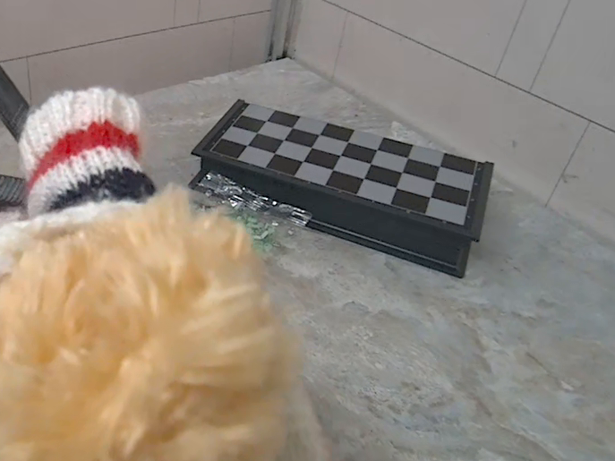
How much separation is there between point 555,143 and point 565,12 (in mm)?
113

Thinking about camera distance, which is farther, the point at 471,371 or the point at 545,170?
the point at 545,170

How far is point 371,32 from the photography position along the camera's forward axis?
0.82 meters

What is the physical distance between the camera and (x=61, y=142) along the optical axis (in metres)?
0.11

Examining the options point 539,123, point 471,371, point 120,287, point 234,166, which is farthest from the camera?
point 539,123

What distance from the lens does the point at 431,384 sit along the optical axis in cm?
47.8

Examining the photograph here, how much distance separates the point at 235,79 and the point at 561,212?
375mm

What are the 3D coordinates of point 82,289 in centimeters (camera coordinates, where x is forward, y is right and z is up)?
(8.7, -3.3, -0.9)

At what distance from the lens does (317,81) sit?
0.83m

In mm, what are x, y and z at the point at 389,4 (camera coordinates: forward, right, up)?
(790, 84, 248)

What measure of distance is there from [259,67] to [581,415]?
0.53 meters

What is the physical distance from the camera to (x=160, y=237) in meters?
0.09

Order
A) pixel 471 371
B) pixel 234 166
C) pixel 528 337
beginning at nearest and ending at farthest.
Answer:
pixel 471 371 → pixel 528 337 → pixel 234 166

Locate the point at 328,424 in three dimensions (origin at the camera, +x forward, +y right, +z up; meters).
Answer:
(0.429, 0.009, -0.120)

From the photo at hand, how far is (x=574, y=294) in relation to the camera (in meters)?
0.59

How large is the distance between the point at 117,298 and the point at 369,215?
0.49 meters

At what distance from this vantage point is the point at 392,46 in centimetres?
80.1

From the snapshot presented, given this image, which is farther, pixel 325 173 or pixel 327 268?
pixel 325 173

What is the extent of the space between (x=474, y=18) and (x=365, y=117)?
13.7cm

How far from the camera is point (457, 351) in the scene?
0.51 meters

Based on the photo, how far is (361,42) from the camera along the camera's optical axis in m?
0.83

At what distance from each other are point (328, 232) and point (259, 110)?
161 millimetres

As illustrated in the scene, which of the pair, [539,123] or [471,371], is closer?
[471,371]
